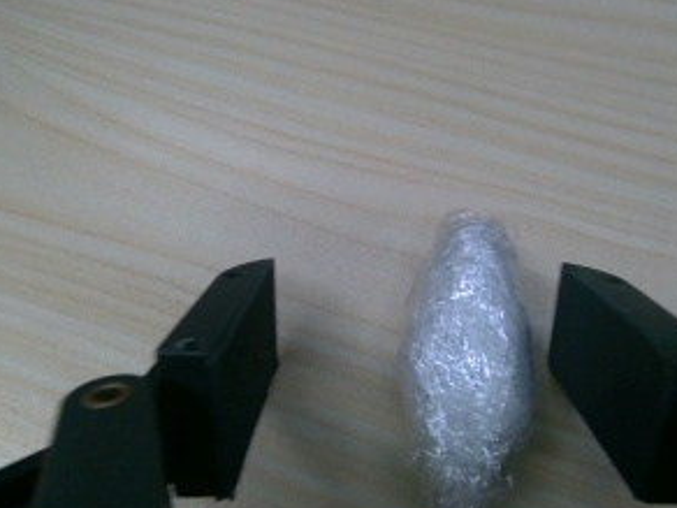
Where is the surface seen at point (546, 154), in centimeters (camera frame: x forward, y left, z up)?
(12.9, -5.4, 2.6)

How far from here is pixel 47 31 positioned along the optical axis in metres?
0.159

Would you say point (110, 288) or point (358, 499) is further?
point (110, 288)

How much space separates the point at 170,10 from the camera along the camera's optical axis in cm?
16.1

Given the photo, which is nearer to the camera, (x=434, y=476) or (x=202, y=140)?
(x=434, y=476)

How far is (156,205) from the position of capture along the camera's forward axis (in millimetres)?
128

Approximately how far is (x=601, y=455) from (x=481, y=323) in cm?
3.8

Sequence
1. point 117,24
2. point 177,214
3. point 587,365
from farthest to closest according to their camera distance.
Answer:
point 117,24
point 177,214
point 587,365

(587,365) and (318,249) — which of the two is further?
(318,249)

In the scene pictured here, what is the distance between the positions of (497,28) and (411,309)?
100mm

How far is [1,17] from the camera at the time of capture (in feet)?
0.534

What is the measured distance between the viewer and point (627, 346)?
0.068m

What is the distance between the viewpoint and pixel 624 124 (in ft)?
0.435

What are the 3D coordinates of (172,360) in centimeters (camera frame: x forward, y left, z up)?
(6.4, 2.1, -1.3)

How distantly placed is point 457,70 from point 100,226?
105mm

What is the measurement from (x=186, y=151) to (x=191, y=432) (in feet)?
0.290

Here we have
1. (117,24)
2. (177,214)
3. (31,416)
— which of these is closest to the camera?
(31,416)

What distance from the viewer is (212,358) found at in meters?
0.064

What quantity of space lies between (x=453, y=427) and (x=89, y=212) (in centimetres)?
10.1

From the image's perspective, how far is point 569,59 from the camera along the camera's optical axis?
0.473 ft

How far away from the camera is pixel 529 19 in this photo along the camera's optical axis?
0.499ft

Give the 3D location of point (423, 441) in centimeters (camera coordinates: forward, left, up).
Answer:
(8.7, -1.5, -3.3)

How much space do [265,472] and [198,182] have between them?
7.2 cm
